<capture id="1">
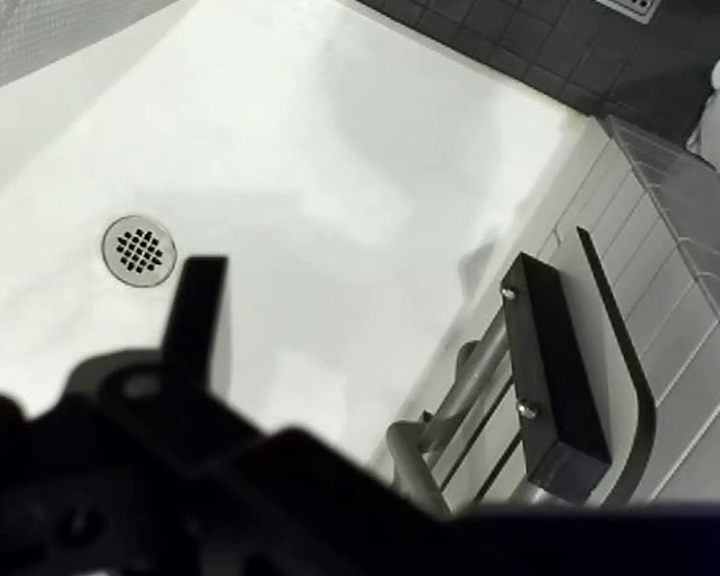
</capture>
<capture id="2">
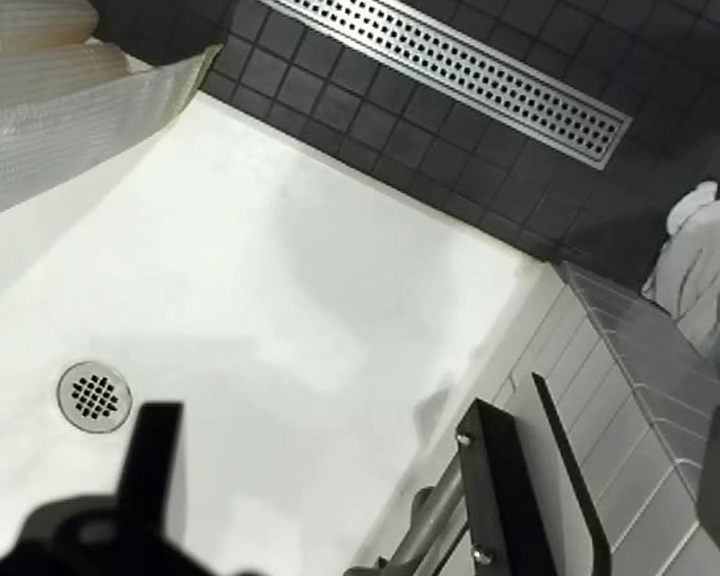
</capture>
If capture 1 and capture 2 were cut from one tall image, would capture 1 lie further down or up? down
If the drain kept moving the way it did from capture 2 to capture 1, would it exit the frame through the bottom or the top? the top
